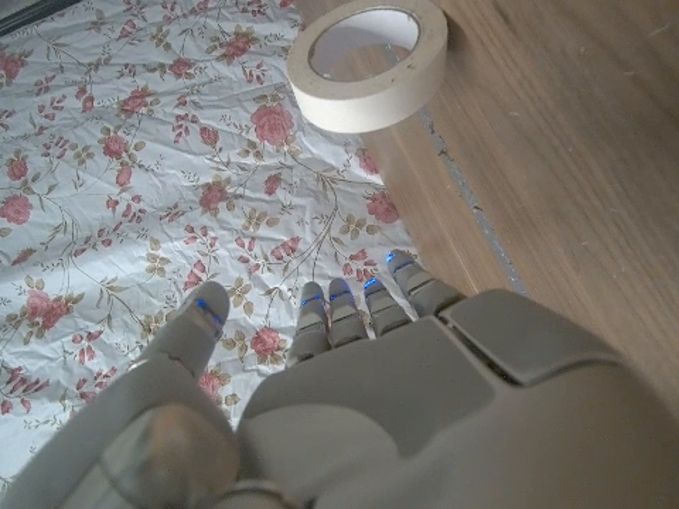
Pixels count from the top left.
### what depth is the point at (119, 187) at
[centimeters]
63.0

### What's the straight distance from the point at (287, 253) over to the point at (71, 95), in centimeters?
60.4

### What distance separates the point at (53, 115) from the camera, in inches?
27.1

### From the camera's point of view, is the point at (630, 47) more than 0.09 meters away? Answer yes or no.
yes

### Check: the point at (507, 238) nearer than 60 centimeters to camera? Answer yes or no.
yes

